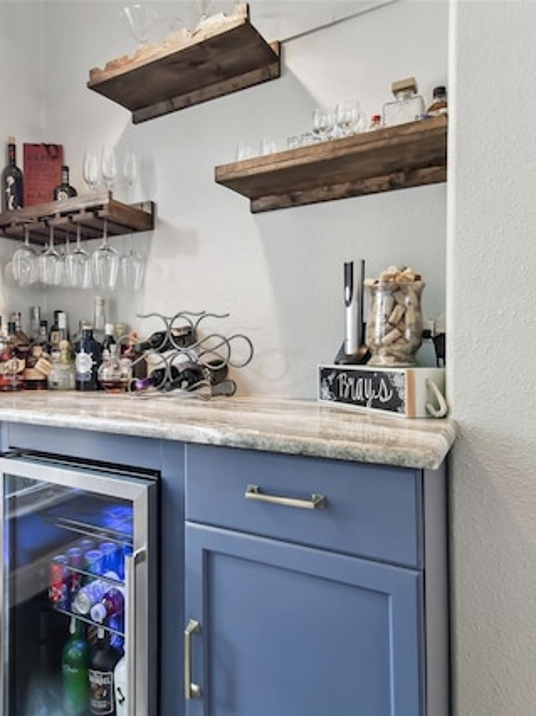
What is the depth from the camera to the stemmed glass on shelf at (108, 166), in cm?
190.2
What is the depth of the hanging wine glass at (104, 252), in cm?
190.8
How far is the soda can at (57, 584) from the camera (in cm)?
144.6
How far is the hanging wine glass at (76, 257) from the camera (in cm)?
191.1
